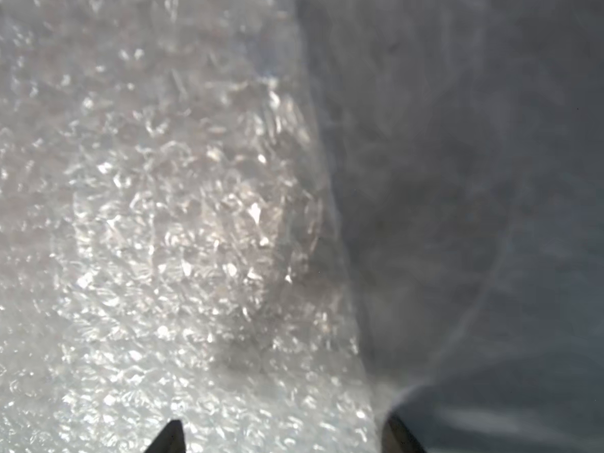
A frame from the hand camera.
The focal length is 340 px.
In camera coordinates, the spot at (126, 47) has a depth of 72 millimeters.
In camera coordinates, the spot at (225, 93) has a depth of 71 millimeters.
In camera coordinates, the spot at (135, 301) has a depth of 103 millimeters.
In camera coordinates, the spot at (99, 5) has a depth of 70 millimeters.
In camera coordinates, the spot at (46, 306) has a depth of 114 millimeters.
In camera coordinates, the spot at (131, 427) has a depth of 135 millimeters.
